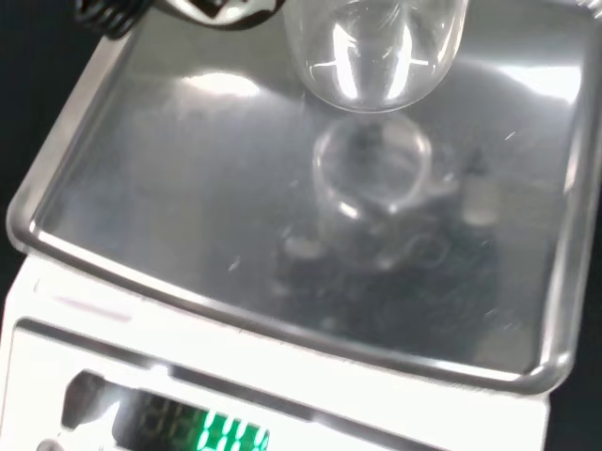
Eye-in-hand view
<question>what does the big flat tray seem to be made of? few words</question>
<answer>shiny metal, probably stainless steel</answer>
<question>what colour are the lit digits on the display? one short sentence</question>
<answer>The lit digits are green.</answer>
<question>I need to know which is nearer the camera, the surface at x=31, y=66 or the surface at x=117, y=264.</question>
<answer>surface at x=117, y=264</answer>
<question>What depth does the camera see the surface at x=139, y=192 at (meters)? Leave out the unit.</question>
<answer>0.216</answer>
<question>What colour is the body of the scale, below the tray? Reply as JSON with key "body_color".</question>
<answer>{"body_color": "white"}</answer>
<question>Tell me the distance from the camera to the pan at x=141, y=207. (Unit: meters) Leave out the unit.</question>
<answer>0.214</answer>
